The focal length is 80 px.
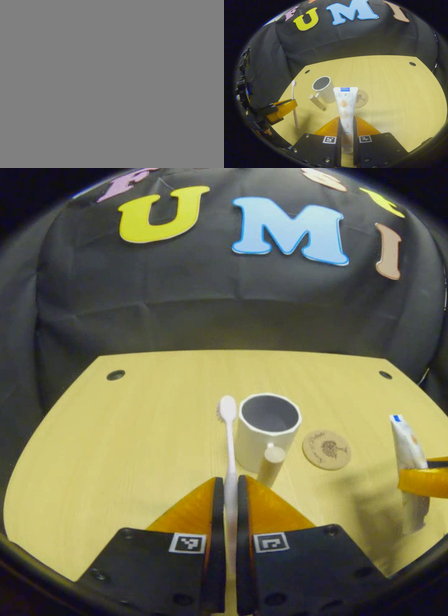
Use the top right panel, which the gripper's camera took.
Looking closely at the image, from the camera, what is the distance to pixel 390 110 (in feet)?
0.637

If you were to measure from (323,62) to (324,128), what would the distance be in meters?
0.692

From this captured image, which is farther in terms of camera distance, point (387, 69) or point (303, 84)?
point (303, 84)

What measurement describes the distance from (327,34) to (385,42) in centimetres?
46.7

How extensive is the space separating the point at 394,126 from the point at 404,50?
1.976 ft

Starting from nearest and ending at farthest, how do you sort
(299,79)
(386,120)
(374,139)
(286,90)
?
1. (374,139)
2. (386,120)
3. (286,90)
4. (299,79)

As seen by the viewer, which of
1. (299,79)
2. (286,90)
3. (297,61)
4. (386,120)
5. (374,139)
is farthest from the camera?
(297,61)

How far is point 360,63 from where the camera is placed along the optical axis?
1.565 ft

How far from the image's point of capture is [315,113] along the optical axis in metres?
0.292

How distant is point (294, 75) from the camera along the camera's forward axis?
3.320ft

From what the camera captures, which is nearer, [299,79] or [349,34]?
[349,34]

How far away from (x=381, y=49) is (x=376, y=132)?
59.8cm

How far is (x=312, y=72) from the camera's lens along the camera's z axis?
23.92 inches

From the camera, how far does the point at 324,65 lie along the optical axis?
2.107ft

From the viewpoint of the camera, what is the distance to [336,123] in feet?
0.377

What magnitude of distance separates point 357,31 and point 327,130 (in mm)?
616

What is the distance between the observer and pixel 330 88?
26.7cm

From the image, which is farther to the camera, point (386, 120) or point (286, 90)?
point (286, 90)

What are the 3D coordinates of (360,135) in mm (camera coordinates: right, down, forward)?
(28, 74, 69)

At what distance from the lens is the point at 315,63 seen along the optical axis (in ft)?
2.447

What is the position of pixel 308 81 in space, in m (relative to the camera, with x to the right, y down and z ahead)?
(-0.199, -0.018, 0.505)

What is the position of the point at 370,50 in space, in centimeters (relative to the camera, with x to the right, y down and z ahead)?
(25.5, -30.5, 48.6)
